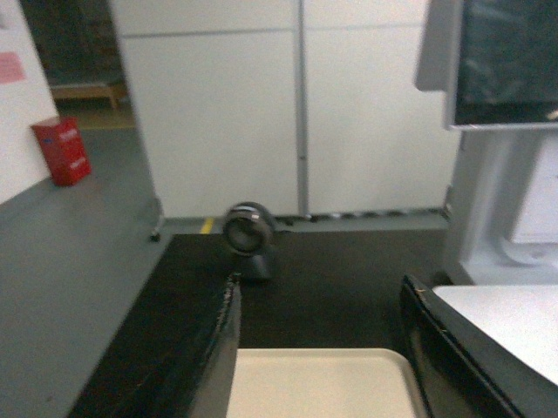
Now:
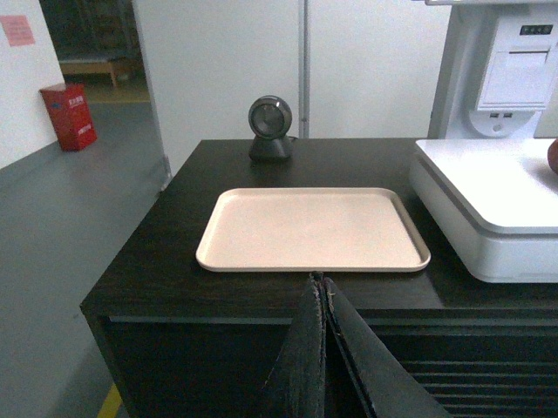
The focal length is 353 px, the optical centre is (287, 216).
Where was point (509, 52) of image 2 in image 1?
[556, 176]
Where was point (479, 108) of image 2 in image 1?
[515, 240]
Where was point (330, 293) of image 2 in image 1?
on the gripper
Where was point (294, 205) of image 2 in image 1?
[275, 375]
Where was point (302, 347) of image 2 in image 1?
on the gripper
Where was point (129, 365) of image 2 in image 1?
out of view
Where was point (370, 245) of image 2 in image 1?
out of view
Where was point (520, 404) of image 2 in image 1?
out of view
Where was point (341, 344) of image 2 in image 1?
on the gripper
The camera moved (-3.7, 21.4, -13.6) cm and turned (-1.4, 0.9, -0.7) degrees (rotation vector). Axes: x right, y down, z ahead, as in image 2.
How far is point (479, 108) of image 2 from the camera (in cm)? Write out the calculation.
In image 1: (515, 240)
Lens distortion: small
Corrected for the turn = (515, 240) rotated by (1.4, -0.9, 0.7) degrees = (507, 234)
Disparity in y = 234 - 108 = 126 px
Pixels from centre = 234 - 216 = 18 px
Depth = (focal length * move down - pixels from centre * move ahead) / disparity = (353 * 21.4 - 18 * (-13.6)) / 126 = (7554.2 - (-244.8)) / 126 = 7799 / 126 = 61.9 cm
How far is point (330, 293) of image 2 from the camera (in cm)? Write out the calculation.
In image 1: it moves with the camera, so can't triangulate
Estimated depth ~ 8.9 cm
